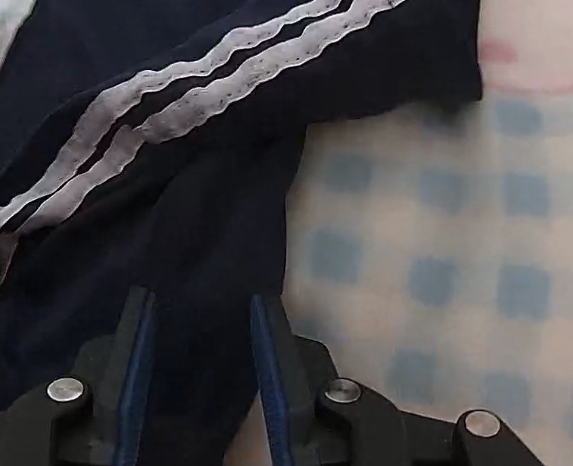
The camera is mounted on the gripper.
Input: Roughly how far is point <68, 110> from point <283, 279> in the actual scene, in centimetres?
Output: 9.0 centimetres
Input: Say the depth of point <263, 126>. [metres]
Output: 0.142 metres
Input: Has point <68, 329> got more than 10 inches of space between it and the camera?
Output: nope
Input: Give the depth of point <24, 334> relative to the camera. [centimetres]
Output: 14.1 centimetres
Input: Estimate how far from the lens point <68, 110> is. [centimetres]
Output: 14.0 centimetres
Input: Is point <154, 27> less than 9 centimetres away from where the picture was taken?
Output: nope
